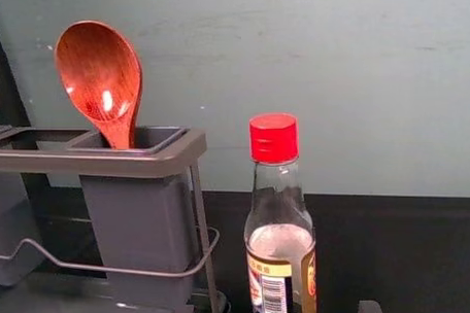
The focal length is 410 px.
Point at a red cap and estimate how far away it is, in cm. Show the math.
Position in the image: (273, 132)
Opposite edges: (250, 139), (296, 136)
Apparent size = sqrt((296 - 250)**2 + (139 - 136)**2) = 46 px
Actual size ~ 2.7 cm
Distance = focal length * actual size / apparent size = 410 * 2.7 / 46 = 24.1 cm
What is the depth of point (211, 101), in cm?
82.5
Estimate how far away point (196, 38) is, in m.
0.781
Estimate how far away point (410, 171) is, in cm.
79.6
